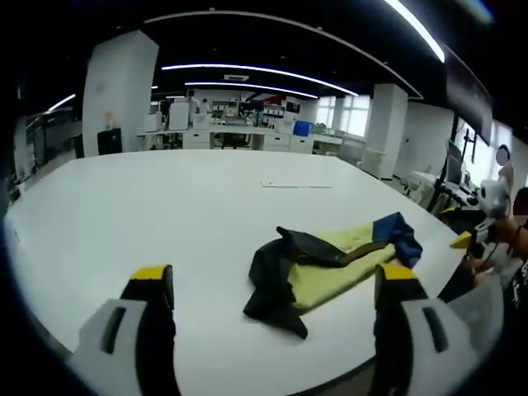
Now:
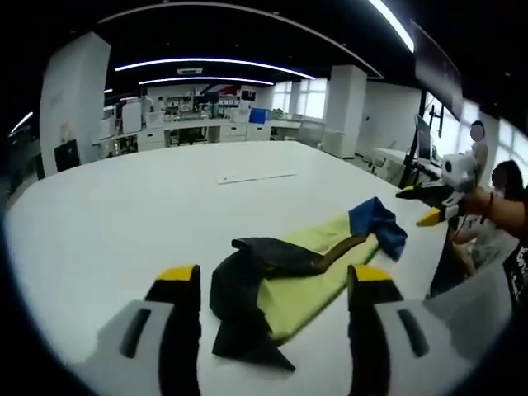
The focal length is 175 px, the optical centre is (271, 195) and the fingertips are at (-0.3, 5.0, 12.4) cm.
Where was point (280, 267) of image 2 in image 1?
[311, 256]
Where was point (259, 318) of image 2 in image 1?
[287, 289]
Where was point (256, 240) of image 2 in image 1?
[294, 233]
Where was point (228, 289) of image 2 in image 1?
[269, 264]
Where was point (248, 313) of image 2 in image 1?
[280, 284]
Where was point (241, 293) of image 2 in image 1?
[278, 266]
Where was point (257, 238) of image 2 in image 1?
[295, 232]
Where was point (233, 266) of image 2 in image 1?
[275, 248]
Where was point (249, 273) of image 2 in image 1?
[285, 256]
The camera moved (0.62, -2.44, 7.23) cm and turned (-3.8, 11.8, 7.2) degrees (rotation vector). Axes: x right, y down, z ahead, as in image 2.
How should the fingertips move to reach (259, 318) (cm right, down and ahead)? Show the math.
Same point in image 1: (287, 289)
Lens distortion: too large to triangulate
Depth by eye: about 16.9 cm
Right of the camera: about -1.4 cm
Down from the camera: about 14.5 cm
From the fingertips = (right, down, depth) - fingertips = (-1.4, 14.5, 16.9) - (-0.3, 5.0, 12.4) = (-1.1, 9.5, 4.5) cm
Between the fingers? no
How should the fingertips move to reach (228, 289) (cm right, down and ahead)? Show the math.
Same point in image 1: (269, 264)
Lens distortion: too large to triangulate
Depth by eye: about 18.3 cm
Right of the camera: about -5.1 cm
Down from the camera: about 11.3 cm
From the fingertips = (right, down, depth) - fingertips = (-5.1, 11.3, 18.3) - (-0.3, 5.0, 12.4) = (-4.8, 6.3, 5.9) cm
Between the fingers? no
